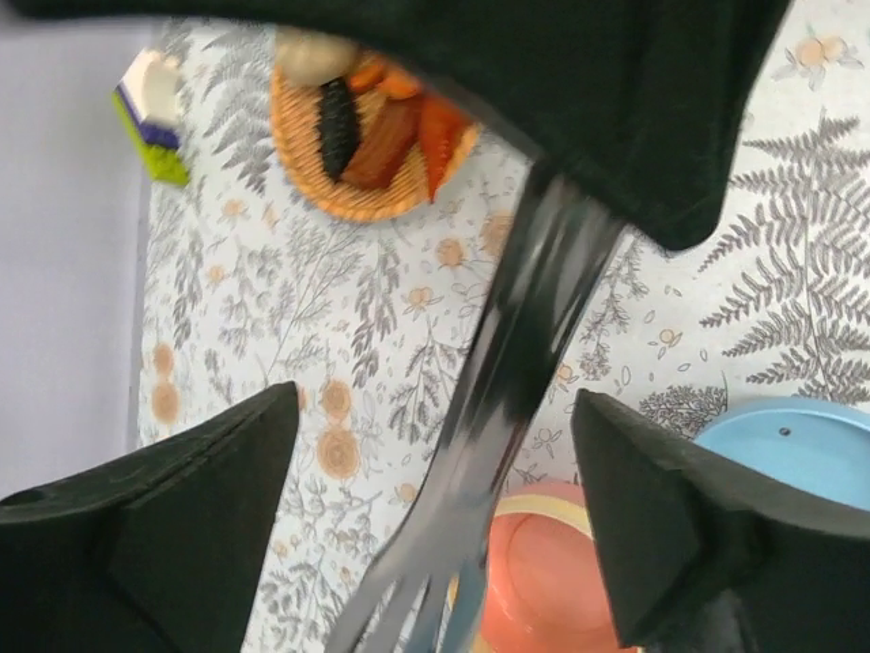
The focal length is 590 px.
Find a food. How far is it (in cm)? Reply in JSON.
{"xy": [339, 128], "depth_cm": 39.2}
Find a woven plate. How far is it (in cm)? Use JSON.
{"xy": [355, 204], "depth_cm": 39.9}
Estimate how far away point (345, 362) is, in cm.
43.5
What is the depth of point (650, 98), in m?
0.091
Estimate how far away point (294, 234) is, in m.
0.453
